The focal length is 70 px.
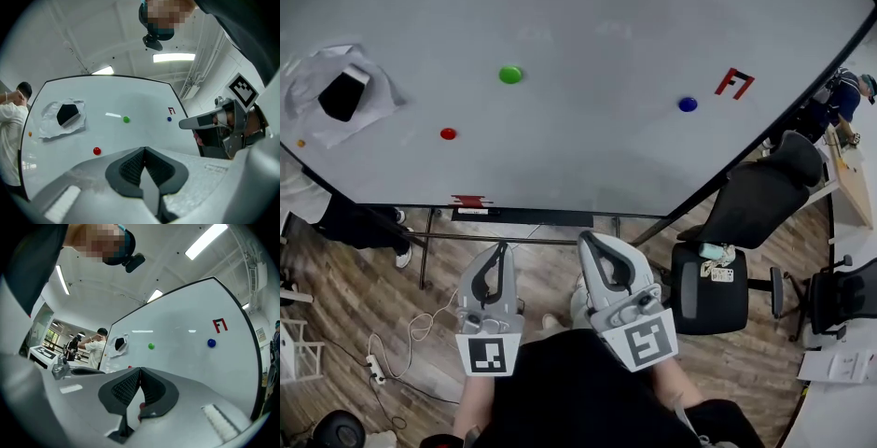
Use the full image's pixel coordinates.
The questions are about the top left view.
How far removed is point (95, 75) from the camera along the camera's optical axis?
43.3 centimetres

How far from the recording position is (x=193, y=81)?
2346mm

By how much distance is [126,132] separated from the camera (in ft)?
0.99

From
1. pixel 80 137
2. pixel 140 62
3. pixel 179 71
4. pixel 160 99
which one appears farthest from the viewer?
pixel 179 71

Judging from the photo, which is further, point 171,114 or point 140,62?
point 140,62

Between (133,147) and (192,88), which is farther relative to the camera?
(192,88)

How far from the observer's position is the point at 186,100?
3808mm

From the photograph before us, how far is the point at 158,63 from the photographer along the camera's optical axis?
7.148 feet

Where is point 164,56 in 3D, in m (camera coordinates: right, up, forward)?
(0.573, 1.308, 1.295)

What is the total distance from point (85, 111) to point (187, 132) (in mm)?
615

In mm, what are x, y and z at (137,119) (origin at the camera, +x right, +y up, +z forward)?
(-13, -40, 348)

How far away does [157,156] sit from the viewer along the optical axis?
0.249 ft

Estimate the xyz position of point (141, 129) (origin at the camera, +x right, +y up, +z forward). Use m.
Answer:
(0.005, -0.084, 0.328)

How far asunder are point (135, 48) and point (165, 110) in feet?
7.74

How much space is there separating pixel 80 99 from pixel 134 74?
2.58 meters

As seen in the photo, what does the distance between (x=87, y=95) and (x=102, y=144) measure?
0.29 m

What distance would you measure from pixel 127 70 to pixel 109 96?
2.46 meters

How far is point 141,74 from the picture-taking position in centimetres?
250.9

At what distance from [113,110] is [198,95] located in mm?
4107

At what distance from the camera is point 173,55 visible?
126.5cm

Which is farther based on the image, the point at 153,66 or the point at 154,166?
the point at 153,66

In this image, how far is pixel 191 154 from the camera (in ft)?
1.04

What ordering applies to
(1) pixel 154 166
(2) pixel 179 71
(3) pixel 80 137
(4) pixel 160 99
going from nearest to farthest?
(1) pixel 154 166, (3) pixel 80 137, (4) pixel 160 99, (2) pixel 179 71
